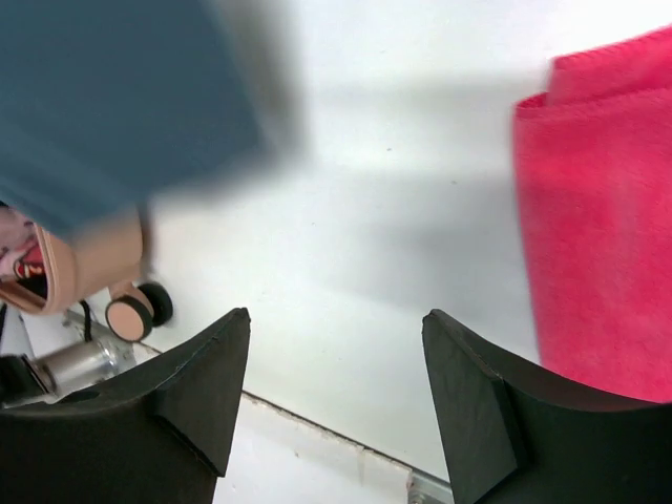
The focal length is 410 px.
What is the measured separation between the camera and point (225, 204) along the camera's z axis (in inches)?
14.81

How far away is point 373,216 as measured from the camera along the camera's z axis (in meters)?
0.293

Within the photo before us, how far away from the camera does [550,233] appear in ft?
0.714

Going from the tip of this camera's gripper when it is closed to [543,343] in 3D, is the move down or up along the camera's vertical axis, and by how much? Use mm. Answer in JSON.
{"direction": "down", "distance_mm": 30}

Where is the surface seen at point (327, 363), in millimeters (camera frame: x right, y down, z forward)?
(-15, 93, 362)

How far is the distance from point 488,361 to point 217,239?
34.3 cm

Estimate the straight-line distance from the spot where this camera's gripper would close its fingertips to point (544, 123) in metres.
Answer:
0.139

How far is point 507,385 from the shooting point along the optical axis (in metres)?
0.078

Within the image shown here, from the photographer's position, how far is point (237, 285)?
400mm

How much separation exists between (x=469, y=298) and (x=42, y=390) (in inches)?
22.05

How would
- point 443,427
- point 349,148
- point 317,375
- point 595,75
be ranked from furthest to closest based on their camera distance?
point 317,375
point 349,148
point 595,75
point 443,427

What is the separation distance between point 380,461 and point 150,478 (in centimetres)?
32.1

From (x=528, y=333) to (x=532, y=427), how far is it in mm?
207

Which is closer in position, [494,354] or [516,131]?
[494,354]

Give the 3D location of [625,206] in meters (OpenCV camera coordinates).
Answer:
(0.134, -0.024, 0.195)

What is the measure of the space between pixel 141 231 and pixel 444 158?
0.339m

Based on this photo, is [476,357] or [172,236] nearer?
[476,357]

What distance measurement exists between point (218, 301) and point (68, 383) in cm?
30.9

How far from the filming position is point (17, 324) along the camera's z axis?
826 mm

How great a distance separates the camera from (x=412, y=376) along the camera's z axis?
31.4 cm

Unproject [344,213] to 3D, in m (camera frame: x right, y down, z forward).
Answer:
(0.001, -0.032, 0.305)

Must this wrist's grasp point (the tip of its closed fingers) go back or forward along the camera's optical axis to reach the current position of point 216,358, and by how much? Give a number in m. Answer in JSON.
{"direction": "back", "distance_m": 0.041}

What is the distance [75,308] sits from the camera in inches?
24.92

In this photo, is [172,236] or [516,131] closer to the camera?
[516,131]

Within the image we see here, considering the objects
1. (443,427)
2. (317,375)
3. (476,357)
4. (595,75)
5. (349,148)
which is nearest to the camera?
(476,357)

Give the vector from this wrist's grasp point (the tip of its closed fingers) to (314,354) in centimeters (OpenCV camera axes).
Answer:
(-2.3, 6.5, 21.9)

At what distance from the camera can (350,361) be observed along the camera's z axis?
1.134 ft
